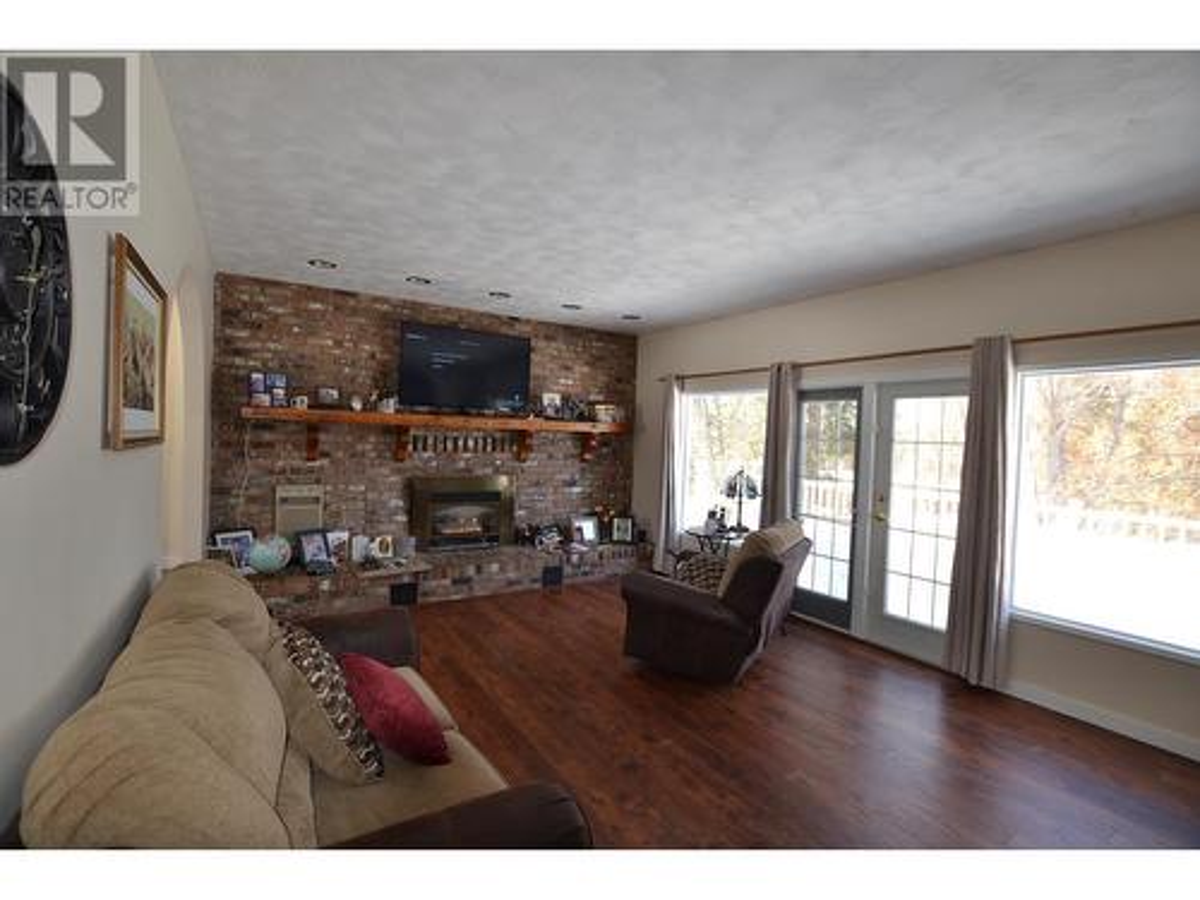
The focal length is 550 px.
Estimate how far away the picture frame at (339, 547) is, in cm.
452.3
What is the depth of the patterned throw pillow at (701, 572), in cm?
386.5
